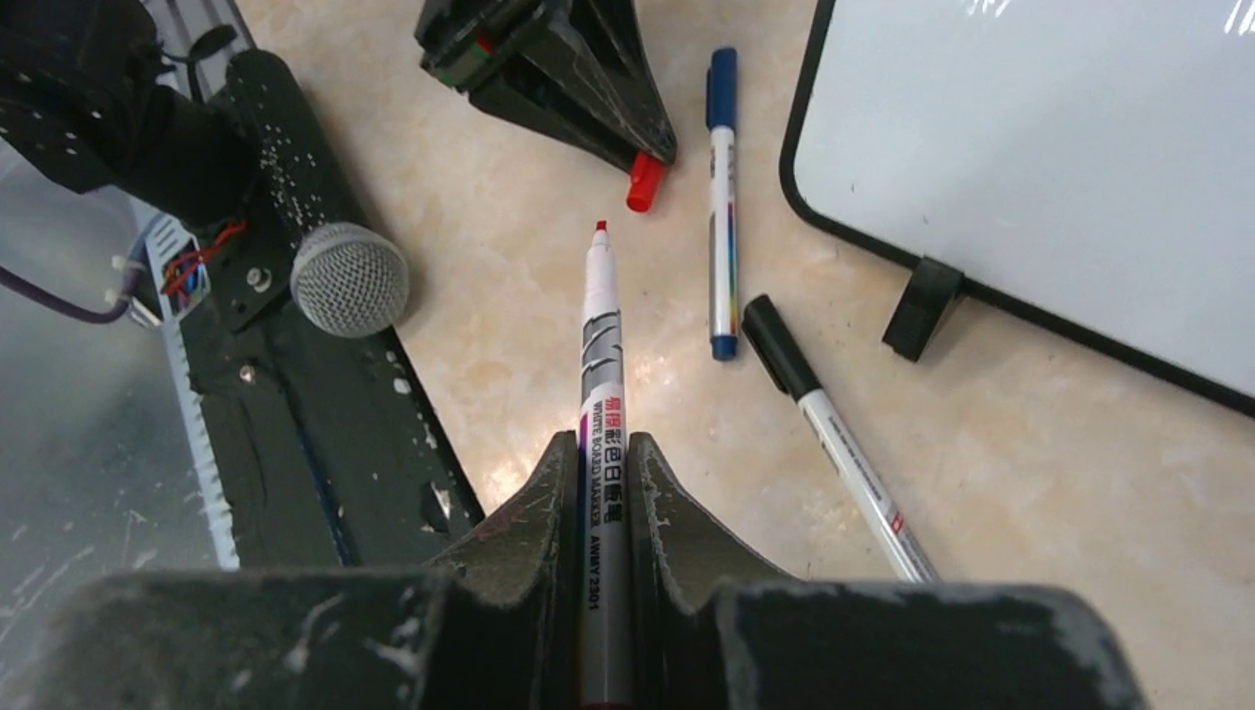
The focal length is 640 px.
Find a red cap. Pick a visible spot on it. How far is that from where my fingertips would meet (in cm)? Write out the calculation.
Where the fingertips would meet: pixel (610, 447), depth ≈ 14.9 cm
Red cap: pixel (647, 169), depth ≈ 26.8 cm
Ahead = object depth - fingertip depth = 26.8 - 14.9 = 11.9 cm
Right of the fingertips ≈ 1.2 cm
Down from the fingertips ≈ -10.0 cm
Straight-line distance = √(ahead² + right² + down²) = √(11.9² + 1.2² + (-10.0)²) = 15.6 cm
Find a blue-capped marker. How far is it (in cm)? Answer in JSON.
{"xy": [721, 74], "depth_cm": 27.2}
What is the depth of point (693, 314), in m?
0.26
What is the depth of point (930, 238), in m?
0.20
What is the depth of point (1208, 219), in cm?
15.3
